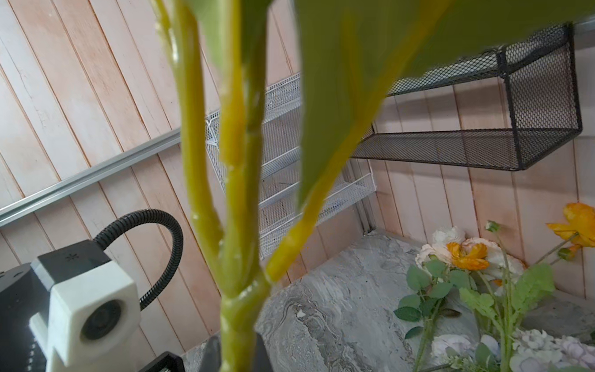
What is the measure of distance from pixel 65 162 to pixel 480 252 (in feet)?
2.607

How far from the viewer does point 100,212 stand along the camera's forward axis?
571 millimetres

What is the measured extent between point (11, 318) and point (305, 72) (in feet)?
0.718

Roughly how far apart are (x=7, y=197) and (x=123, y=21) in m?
0.417

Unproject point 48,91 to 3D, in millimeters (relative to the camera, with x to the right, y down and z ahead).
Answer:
(-499, -181, 499)

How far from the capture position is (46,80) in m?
0.495

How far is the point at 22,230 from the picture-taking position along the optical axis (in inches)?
19.62

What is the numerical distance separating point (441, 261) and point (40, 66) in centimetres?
84.8

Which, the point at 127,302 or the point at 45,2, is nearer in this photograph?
the point at 127,302

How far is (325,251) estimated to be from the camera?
34.36 inches

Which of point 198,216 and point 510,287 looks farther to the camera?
point 510,287

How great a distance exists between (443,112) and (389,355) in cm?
40.8

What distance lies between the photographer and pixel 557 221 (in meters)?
0.551

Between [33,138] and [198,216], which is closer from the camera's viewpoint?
[198,216]

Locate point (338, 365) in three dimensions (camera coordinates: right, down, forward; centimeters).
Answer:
(6.2, 28.2, 52.7)

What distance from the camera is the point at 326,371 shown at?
0.522m

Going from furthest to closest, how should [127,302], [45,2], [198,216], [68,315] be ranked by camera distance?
1. [45,2]
2. [127,302]
3. [68,315]
4. [198,216]

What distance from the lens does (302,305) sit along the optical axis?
0.680 metres

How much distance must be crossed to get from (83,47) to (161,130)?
0.727 ft

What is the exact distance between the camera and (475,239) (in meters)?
0.637

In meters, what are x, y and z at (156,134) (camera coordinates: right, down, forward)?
(-0.319, -0.108, 0.612)

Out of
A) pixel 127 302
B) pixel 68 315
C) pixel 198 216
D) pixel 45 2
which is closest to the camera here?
pixel 198 216

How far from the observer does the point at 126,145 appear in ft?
1.915
